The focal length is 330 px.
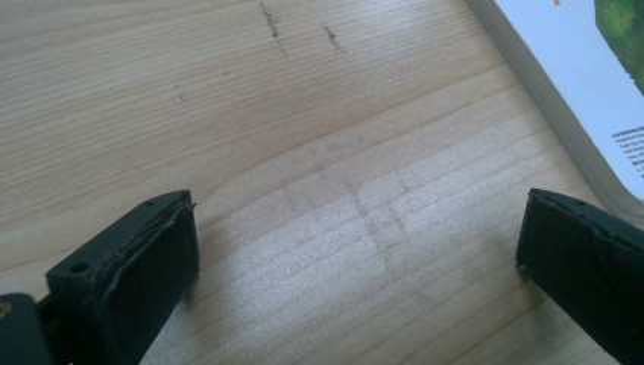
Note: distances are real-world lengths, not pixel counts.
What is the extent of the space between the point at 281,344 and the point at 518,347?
0.063 metres

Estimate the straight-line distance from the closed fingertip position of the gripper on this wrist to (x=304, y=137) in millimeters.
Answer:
28

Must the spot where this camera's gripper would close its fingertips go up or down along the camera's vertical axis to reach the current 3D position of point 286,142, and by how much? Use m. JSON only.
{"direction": "up", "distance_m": 0.020}

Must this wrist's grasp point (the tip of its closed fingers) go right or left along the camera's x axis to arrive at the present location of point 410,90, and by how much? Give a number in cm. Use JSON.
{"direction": "right", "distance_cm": 2.3}

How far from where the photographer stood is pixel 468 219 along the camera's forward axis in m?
0.102

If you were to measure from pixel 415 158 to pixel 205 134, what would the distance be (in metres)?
0.073

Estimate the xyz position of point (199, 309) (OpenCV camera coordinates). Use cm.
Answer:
(-3.4, 3.6, 9.2)

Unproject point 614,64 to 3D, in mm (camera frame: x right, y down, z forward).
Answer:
(101, -40, 113)

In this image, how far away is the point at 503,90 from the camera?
0.403 ft

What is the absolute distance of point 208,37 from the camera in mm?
135

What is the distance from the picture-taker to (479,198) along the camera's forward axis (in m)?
0.105

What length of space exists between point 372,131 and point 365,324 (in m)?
0.063

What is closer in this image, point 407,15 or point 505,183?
point 505,183

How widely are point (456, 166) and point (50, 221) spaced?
0.132 meters

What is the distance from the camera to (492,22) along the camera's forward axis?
13.1 centimetres

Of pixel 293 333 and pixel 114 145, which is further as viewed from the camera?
pixel 114 145

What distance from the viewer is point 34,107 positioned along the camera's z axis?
4.78 inches

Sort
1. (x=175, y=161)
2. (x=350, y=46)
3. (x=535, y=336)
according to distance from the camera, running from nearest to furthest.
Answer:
(x=535, y=336) < (x=175, y=161) < (x=350, y=46)

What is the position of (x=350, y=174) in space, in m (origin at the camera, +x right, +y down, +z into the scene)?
(0.010, -0.003, 0.109)

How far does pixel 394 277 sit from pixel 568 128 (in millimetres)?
78

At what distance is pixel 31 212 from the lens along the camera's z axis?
105 mm

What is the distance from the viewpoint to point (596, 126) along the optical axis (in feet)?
0.337

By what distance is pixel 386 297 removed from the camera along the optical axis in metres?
0.093

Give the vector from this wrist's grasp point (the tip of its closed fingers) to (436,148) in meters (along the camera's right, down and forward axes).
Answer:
(0.029, -0.018, 0.000)

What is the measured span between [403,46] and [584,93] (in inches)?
2.54

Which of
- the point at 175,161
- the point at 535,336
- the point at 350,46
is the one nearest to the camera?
the point at 535,336
